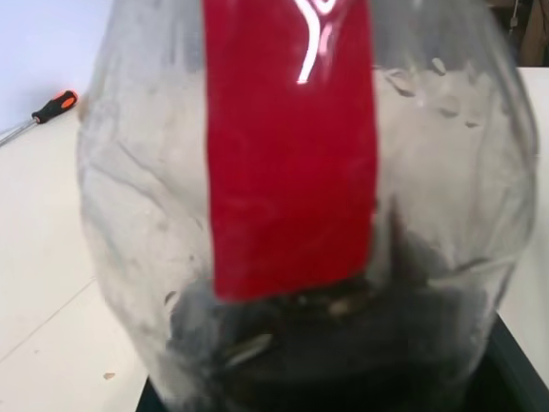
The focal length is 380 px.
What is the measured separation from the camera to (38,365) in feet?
0.765

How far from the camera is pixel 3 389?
8.76 inches

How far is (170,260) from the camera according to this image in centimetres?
18.8

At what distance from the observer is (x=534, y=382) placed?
0.199ft

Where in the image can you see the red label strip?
(288, 136)

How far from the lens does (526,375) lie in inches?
2.41

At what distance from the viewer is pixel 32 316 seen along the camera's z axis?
26.5 centimetres

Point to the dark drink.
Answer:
(324, 373)

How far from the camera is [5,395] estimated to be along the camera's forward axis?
0.220m
